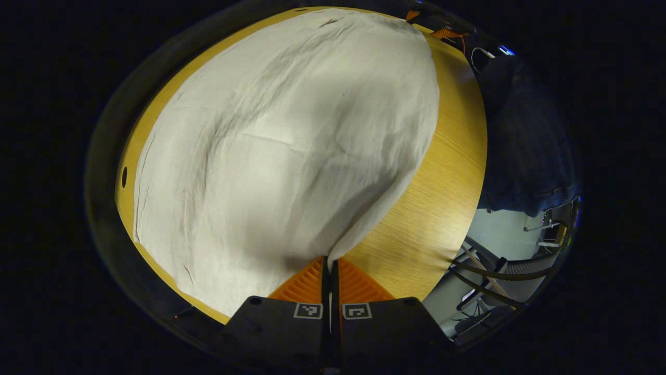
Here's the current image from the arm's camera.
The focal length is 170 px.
measured depth of the cream trousers located at <270, 151>: 13.1 centimeters
Euclidean the cream trousers located at <270, 151>–the wooden table located at <442, 172>: 16.1 centimeters
distance camera to the wooden table located at <442, 172>: 13.7 centimeters
